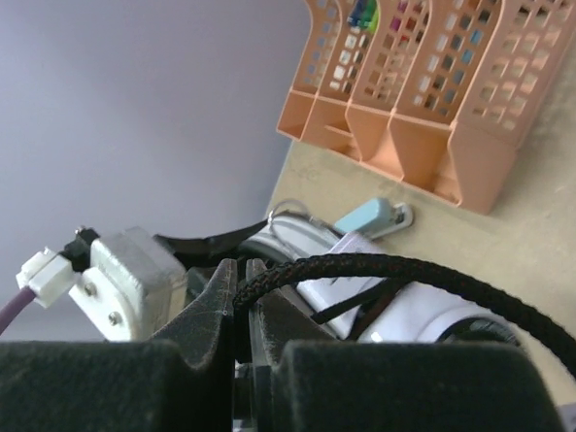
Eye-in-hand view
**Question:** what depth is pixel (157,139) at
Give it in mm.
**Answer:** 733 mm

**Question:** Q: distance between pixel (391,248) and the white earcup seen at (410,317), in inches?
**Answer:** 12.8 in

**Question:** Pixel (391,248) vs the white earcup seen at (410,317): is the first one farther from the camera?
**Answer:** yes

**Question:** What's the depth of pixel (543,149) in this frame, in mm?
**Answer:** 396 mm

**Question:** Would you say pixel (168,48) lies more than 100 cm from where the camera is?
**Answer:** no

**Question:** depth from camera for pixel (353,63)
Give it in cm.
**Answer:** 57.9 cm

